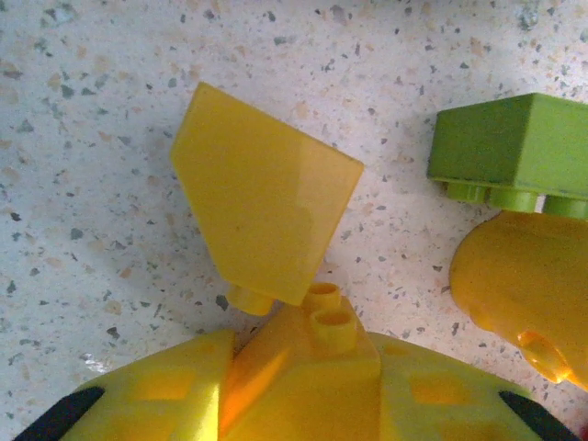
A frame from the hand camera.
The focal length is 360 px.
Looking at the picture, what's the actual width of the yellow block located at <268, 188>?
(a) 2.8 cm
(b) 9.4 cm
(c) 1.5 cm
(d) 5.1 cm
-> a
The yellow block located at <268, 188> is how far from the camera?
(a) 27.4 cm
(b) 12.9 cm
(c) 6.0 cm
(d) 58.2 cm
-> c
